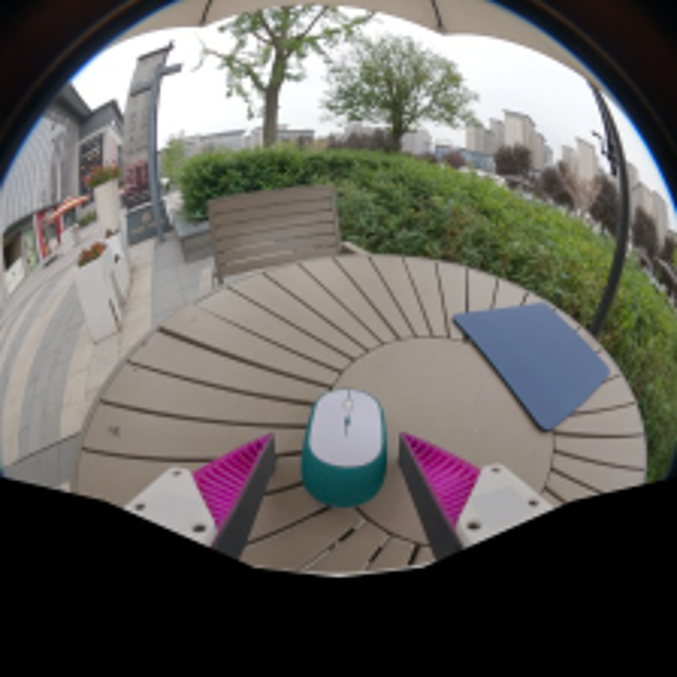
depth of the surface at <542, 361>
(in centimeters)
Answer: about 26.8 centimeters
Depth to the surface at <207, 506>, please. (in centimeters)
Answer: about 7.4 centimeters
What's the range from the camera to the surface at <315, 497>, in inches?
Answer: about 5.9 inches
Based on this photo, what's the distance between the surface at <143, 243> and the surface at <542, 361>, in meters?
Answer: about 5.023 meters
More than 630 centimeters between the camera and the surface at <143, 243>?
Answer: no
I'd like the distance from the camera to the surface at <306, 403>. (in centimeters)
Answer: about 23.4 centimeters
